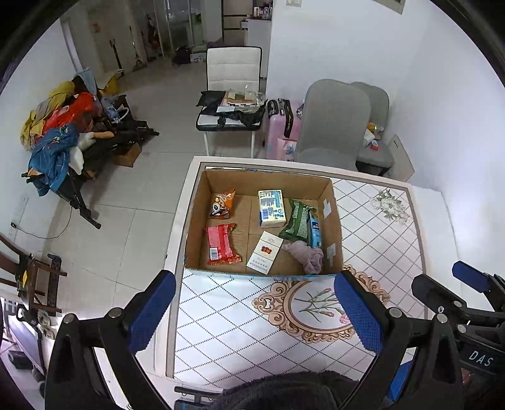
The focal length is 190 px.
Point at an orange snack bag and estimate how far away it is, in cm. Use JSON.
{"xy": [222, 204], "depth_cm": 50.2}
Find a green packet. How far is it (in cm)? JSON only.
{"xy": [296, 219], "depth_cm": 48.6}
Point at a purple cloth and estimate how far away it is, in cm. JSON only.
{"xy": [307, 254], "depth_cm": 43.6}
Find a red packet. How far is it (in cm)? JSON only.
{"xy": [220, 244], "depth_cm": 46.7}
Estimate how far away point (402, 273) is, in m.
0.476
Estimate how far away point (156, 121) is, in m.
1.834
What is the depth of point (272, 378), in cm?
34.7
